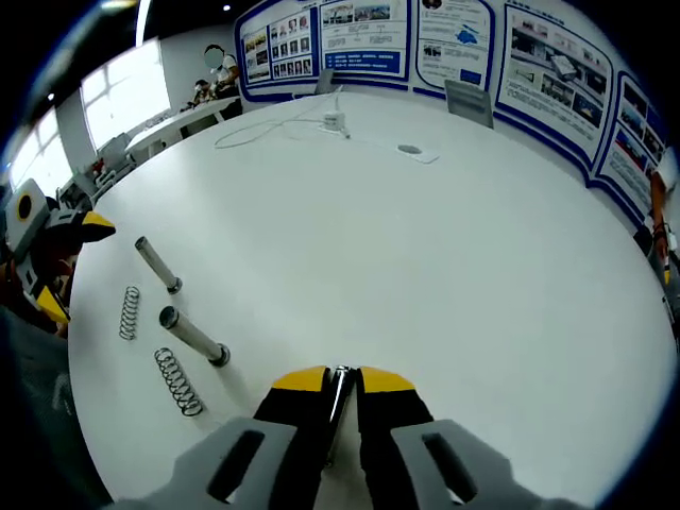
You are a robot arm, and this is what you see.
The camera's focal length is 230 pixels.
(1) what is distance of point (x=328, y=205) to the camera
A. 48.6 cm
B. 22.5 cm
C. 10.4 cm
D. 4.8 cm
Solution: B
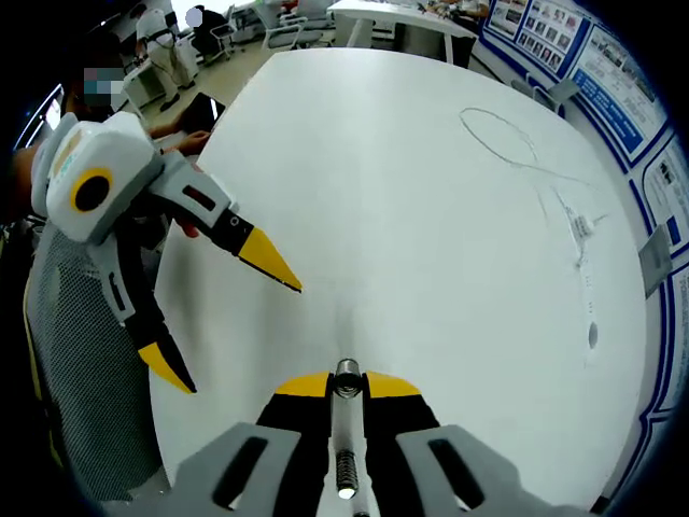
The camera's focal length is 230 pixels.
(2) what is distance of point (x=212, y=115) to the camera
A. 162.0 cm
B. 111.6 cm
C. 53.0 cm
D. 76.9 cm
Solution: C
